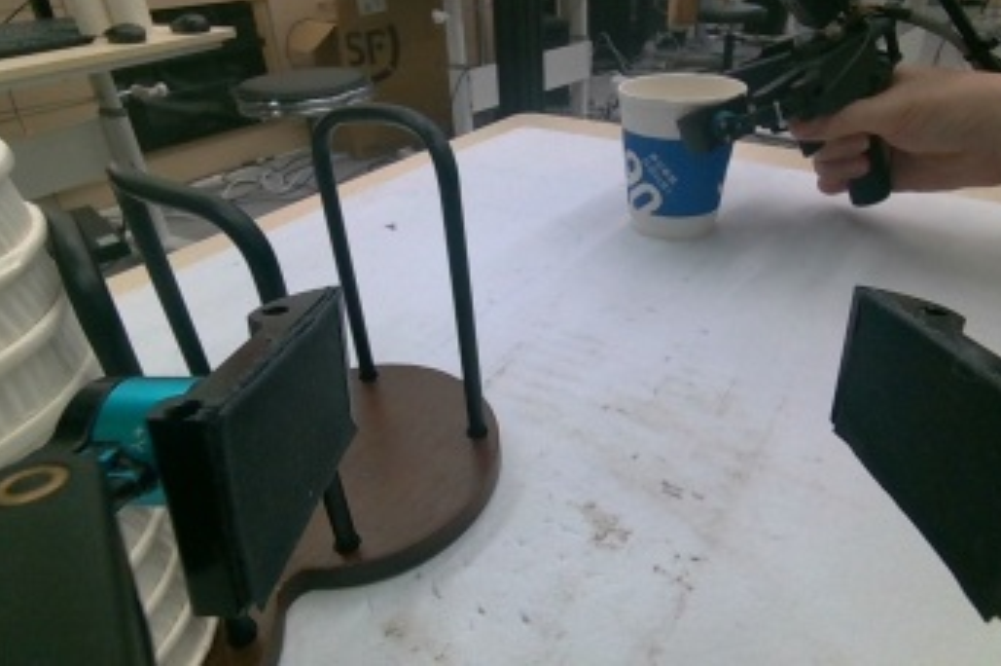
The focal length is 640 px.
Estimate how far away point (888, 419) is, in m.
0.085
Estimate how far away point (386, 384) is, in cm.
27.9
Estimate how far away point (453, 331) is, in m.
0.333
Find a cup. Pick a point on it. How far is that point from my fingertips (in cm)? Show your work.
Where the fingertips would meet: at (591, 357), depth ≈ 11.4 cm
Cup: at (675, 176), depth ≈ 39.0 cm
Forward = object depth − fingertip depth = 39.0 − 11.4 = 27.6 cm
Right of the fingertips ≈ 7.5 cm
Down from the fingertips ≈ -9.3 cm
Straight-line distance = √(forward² + right² + down²) = √(27.6² + 7.5² + (-9.3)²) = 30.1 cm
